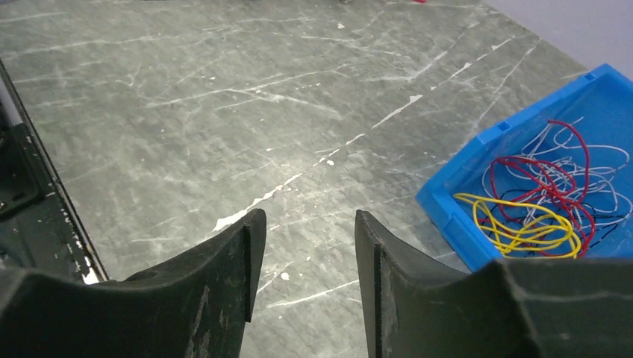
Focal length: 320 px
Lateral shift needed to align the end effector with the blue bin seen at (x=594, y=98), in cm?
Right 30.6 centimeters
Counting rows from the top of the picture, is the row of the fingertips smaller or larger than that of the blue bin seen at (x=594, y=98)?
Larger
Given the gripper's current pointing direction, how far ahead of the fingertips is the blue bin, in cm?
21.4 centimeters
